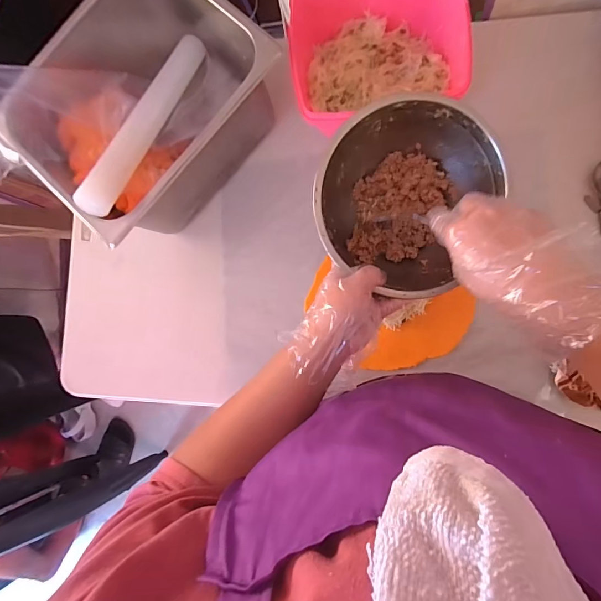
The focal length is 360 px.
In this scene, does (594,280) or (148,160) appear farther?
(148,160)

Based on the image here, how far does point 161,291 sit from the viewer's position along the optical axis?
0.610 meters

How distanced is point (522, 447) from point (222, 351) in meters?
0.443

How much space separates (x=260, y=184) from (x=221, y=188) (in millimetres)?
63

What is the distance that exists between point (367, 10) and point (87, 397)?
2.380 ft

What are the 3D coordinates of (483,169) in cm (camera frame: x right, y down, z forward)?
(19.6, -14.1, 37.2)

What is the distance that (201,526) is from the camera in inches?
8.31

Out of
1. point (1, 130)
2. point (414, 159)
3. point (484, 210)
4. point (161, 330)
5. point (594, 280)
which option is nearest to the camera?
point (594, 280)

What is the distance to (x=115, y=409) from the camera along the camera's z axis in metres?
1.449

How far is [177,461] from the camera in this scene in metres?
0.339

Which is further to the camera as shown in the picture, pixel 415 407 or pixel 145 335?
pixel 145 335

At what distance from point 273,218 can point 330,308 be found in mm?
288

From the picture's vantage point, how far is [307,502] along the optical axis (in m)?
0.193

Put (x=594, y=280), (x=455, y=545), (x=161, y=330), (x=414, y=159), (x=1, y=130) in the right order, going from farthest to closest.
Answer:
1. (x=161, y=330)
2. (x=1, y=130)
3. (x=414, y=159)
4. (x=594, y=280)
5. (x=455, y=545)

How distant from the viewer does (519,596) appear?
0.097 meters

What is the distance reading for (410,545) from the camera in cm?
12.2

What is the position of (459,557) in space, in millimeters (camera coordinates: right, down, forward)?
(52, 83, 115)

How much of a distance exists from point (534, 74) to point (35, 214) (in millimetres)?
1308

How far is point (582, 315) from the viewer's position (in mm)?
209

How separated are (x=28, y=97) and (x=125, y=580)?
0.556 meters

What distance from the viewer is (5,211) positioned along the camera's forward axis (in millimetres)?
1051

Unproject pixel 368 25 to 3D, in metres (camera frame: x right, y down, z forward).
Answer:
(0.098, -0.391, 0.506)

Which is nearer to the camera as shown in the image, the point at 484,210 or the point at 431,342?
the point at 484,210
